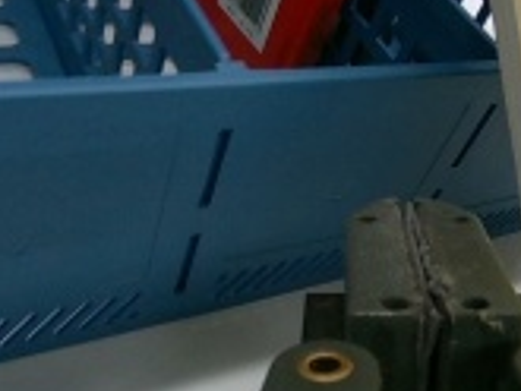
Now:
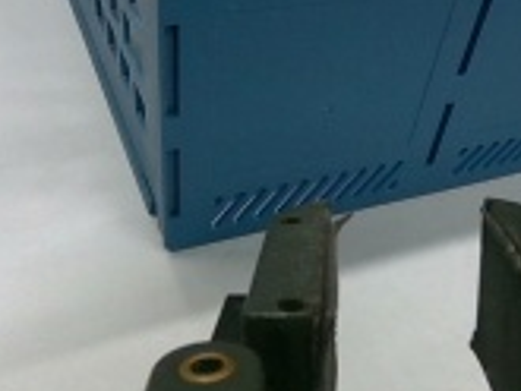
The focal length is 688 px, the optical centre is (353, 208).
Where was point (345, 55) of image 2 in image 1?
[30, 195]
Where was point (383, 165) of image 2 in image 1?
[115, 298]
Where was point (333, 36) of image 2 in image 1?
[6, 177]
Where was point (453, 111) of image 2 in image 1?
[201, 242]
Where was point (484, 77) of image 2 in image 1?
[237, 207]
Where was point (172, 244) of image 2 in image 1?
out of view
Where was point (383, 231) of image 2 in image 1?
[117, 370]
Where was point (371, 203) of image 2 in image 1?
[108, 333]
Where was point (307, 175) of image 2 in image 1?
[7, 315]
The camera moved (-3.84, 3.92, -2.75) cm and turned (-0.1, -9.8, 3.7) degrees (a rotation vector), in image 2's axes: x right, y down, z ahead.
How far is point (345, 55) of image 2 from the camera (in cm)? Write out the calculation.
Match in image 1: (30, 195)
Lens distortion: small
Corrected for the turn = (30, 195) rotated by (0.1, 9.8, -3.7) degrees = (164, 211)
Shift in x = 164 − 345 = -181 px
Pixels from centre = 164 − 353 = -189 px
Depth = (focal length × move right − pixels from centre × move ahead) ÷ shift = (688 × (-3.84) − (-189) × (-2.75)) ÷ (-181) = (-2641.92 − 519.75) ÷ (-181) = -3161.67 ÷ (-181) = 17.5 cm
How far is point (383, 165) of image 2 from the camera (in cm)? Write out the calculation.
Match in image 1: (115, 298)
Lens distortion: small
Corrected for the turn = (115, 298) rotated by (0.1, 9.8, -3.7) degrees = (246, 304)
Shift in y = 304 − 165 = 139 px
Pixels from centre = 304 − 208 = 96 px
Depth = (focal length × move down − pixels from centre × move ahead) ÷ shift = (688 × 3.92 − 96 × (-2.75)) ÷ 139 = (2696.96 − (-264)) ÷ 139 = 2960.96 ÷ 139 = 21.3 cm
